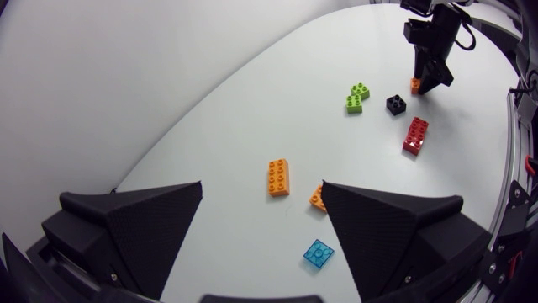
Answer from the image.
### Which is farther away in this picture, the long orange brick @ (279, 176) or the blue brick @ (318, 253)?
The long orange brick.

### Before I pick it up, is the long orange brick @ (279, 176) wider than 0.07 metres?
No.

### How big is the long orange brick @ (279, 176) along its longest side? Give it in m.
0.065 metres.

